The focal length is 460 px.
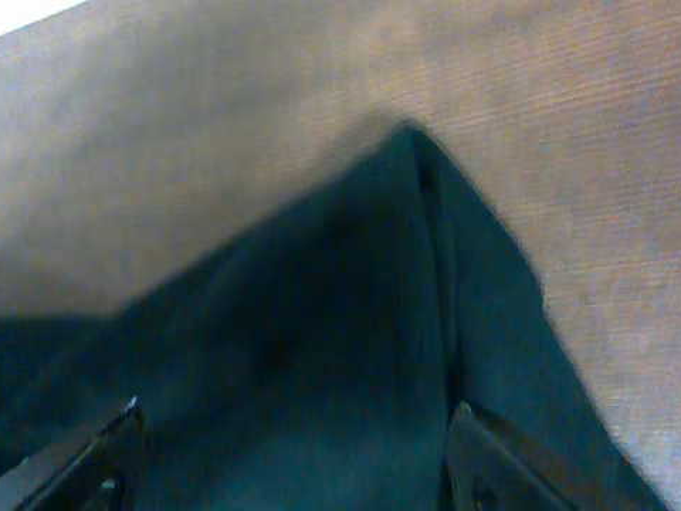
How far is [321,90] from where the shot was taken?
0.674 feet

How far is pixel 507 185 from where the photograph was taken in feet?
0.577

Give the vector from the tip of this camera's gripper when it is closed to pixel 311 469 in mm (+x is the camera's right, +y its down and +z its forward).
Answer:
(-2, 45, 77)

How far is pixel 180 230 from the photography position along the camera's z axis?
20.8 centimetres

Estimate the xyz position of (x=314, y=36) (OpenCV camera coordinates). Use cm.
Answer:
(-1.3, -10.2, 21.3)

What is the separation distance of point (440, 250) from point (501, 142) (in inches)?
1.87

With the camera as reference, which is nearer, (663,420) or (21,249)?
(663,420)

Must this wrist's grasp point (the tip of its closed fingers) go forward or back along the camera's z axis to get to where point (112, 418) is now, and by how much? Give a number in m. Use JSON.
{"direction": "back", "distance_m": 0.017}

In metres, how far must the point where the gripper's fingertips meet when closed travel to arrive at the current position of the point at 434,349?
0.085

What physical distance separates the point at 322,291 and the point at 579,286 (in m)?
0.090

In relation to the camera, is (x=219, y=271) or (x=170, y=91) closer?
(x=219, y=271)

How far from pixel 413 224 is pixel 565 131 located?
0.209ft

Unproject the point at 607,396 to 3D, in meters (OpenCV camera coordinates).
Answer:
(0.084, 0.045, 0.153)

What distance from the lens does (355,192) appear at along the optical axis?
188 mm

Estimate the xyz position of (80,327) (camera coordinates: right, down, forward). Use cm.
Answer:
(-12.5, 3.5, 21.0)

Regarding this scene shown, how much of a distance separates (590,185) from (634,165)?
1.5cm

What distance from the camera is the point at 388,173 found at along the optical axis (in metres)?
0.185

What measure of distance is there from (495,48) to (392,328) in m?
0.119

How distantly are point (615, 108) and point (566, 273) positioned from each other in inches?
2.47

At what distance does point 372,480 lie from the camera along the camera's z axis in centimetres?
16.4

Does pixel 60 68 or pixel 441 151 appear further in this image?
pixel 60 68

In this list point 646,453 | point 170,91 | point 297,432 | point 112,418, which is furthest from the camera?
point 170,91

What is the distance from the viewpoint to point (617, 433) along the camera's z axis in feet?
0.493

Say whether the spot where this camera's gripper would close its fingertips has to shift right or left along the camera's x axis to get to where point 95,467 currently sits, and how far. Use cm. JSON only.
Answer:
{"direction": "left", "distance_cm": 3.0}

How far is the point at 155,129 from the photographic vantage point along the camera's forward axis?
0.738ft

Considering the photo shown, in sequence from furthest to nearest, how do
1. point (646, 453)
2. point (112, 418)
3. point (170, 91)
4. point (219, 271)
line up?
point (170, 91), point (219, 271), point (646, 453), point (112, 418)

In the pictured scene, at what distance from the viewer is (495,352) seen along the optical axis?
0.537ft
